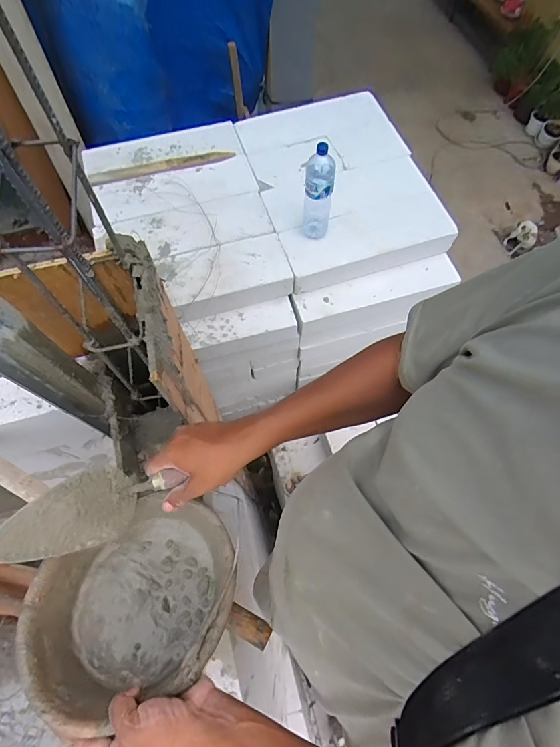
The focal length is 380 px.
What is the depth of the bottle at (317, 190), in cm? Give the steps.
Edge pixels: (321, 141), (317, 239)
Actual size: about 30.4 cm
Size in pixels = sqrt((321 - 317)^2 + (239 - 141)^2) = 98 px
Distance from the camera = focal length * actual size / size in pixels = 380 * 30.4 / 98 = 117.9 cm
